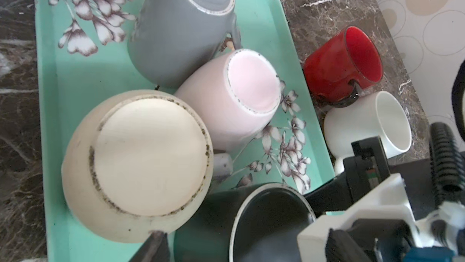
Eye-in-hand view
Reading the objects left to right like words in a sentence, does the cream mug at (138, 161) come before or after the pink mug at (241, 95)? Before.
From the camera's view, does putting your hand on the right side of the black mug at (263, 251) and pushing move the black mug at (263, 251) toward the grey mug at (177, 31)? Yes.
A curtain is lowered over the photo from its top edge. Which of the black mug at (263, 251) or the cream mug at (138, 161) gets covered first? The cream mug.
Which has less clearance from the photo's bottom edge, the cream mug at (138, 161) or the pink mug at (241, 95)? The cream mug.
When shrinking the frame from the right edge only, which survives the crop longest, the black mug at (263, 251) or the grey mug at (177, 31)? The grey mug.
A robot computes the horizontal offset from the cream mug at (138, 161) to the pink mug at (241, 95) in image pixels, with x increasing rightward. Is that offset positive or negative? Positive.
